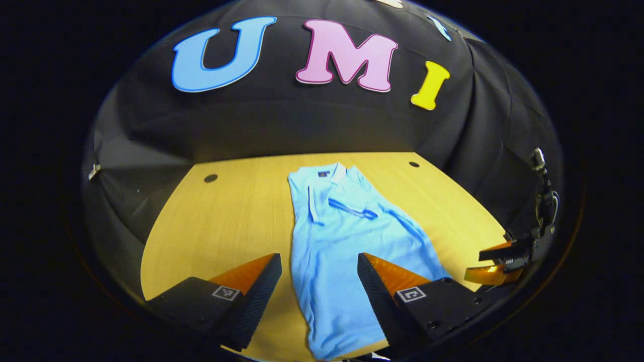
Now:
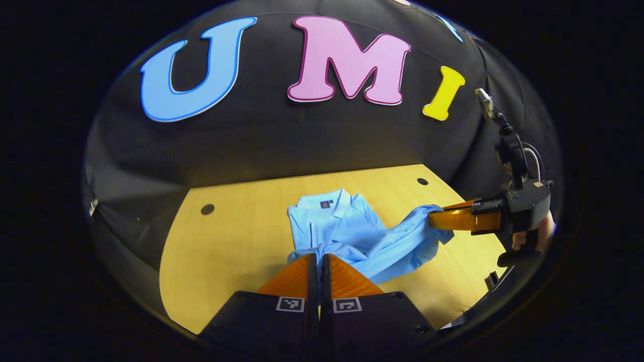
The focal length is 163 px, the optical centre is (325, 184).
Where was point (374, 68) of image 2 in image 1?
[366, 61]
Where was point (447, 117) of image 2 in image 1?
[434, 107]
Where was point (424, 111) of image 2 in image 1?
[413, 100]
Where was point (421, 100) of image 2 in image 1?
[409, 90]
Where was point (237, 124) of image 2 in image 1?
[251, 99]
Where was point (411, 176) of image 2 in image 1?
[403, 159]
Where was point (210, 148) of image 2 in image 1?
[223, 119]
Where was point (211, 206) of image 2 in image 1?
[214, 175]
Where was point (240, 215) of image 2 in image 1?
[242, 181]
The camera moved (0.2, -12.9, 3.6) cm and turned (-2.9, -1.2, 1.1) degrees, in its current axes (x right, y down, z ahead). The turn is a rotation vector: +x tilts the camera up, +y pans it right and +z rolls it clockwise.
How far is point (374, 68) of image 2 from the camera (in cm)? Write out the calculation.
Match in image 1: (366, 61)
Lens distortion: too large to triangulate
Depth by eye: about 30.8 cm
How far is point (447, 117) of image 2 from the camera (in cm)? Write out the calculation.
Match in image 1: (434, 107)
Lens distortion: too large to triangulate
Depth by eye: about 50.1 cm
